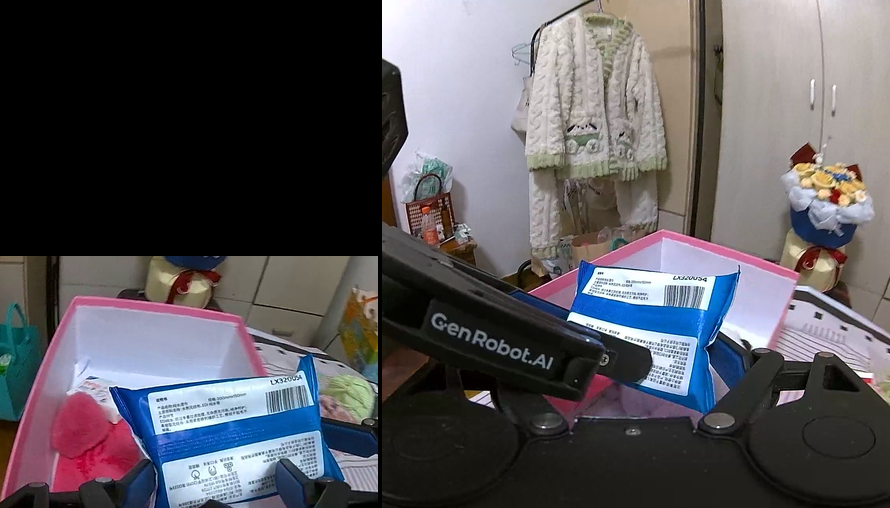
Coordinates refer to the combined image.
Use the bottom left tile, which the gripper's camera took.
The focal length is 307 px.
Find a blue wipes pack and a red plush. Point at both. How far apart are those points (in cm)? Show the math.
Blue wipes pack: at (231, 436), depth: about 15.7 cm
Red plush: at (83, 423), depth: about 27.3 cm
Gap across the image: about 13.3 cm
Depth gap = 27.3 - 15.7 = 11.6 cm
Straight-line distance = sqrt(gap across the image^2 + depth gap^2) = sqrt(13.3^2 + 11.6^2) = 17.6 cm
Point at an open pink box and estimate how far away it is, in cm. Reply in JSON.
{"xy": [144, 308], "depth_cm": 34.8}
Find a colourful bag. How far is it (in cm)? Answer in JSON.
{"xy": [369, 337], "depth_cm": 82.7}
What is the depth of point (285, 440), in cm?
16.2
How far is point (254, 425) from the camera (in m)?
0.16
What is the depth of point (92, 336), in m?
0.36
